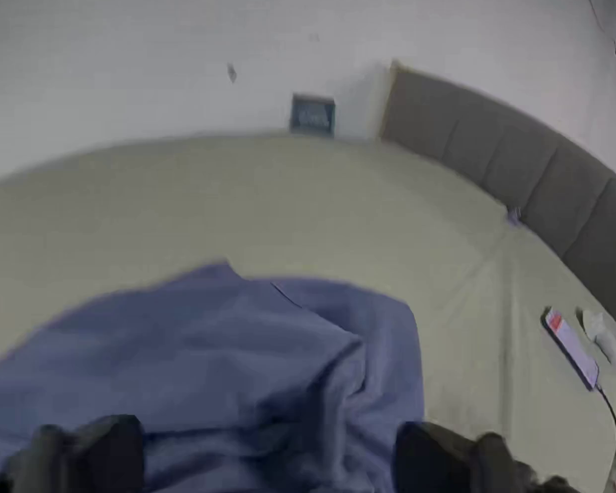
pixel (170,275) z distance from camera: 0.268 m
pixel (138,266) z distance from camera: 0.269 m
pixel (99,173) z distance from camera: 0.475 m
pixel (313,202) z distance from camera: 0.467 m
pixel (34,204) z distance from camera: 0.355 m
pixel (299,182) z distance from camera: 0.528 m
